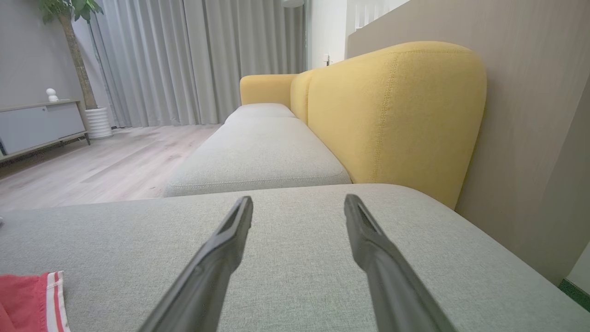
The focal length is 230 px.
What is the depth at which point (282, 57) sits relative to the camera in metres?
3.326

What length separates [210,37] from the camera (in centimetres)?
312.1

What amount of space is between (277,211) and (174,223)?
0.160m

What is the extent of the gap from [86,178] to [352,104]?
1.894 m

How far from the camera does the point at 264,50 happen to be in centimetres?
326.3

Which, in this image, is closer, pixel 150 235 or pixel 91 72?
pixel 150 235

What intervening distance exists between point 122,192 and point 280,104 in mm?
1699

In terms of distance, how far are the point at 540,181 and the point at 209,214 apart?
2.237 feet

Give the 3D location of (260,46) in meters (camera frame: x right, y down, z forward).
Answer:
(-0.497, -1.983, 3.233)

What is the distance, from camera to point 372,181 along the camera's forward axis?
0.641 metres

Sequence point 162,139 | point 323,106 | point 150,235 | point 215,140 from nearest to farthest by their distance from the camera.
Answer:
point 150,235, point 215,140, point 323,106, point 162,139

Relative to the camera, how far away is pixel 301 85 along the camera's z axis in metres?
1.799

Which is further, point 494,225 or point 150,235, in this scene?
point 494,225

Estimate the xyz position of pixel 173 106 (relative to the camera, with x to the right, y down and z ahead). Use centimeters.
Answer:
(-184.8, -118.0, 341.8)

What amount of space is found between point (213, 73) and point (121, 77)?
1295 mm

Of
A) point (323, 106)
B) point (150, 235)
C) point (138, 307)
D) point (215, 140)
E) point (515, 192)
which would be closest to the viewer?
point (138, 307)

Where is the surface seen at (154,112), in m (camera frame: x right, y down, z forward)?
(-2.144, -1.091, 3.412)

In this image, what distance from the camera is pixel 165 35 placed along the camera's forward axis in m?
3.024

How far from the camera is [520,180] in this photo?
0.513 meters

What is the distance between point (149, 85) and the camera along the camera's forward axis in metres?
3.265

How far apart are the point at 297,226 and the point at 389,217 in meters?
0.151

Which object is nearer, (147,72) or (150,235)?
(150,235)

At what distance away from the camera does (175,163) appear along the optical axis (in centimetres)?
181.7
